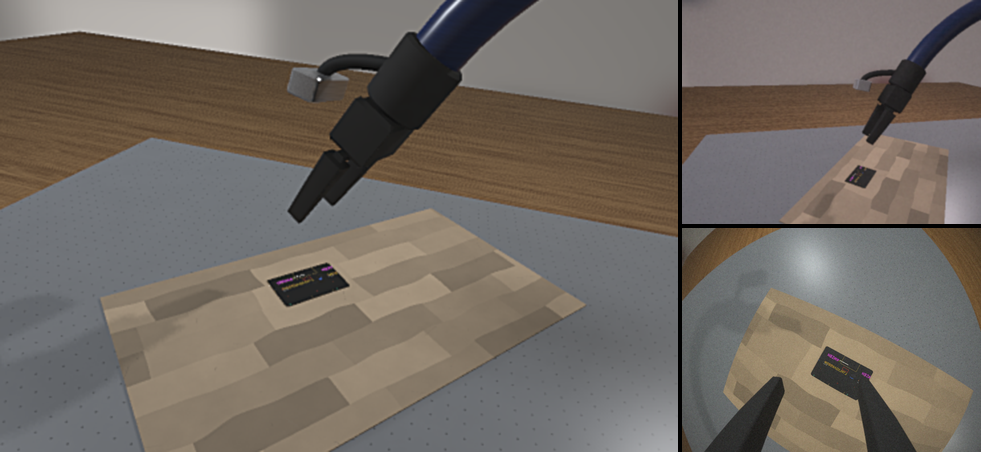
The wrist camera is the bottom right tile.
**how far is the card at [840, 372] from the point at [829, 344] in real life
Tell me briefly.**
~0.048 meters

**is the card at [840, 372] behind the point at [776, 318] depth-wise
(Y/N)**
N

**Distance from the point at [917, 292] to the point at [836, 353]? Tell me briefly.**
Straight line: 0.193 meters.

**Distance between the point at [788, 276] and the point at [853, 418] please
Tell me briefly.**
About 0.302 meters, straight-line.

